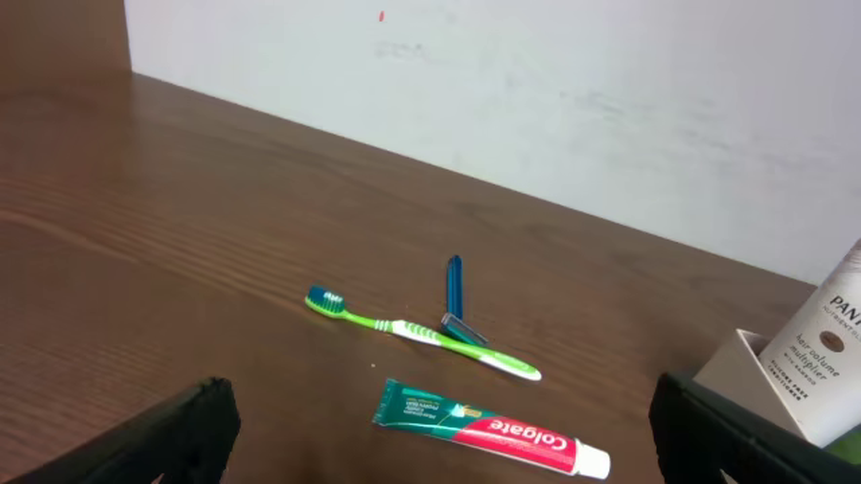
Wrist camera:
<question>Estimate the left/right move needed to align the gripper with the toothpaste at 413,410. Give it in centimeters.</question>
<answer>Left: 1.2 centimeters</answer>
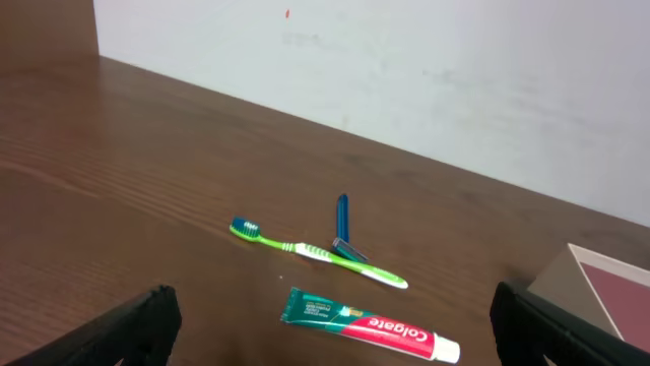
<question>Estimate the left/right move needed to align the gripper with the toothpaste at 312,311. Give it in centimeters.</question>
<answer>Left: 1.2 centimeters</answer>
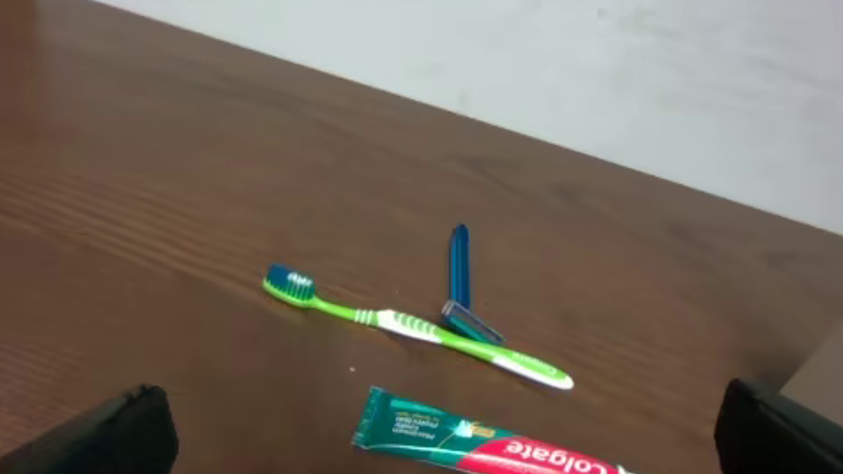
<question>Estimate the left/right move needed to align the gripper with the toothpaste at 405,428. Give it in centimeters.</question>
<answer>Left: 1.2 centimeters</answer>
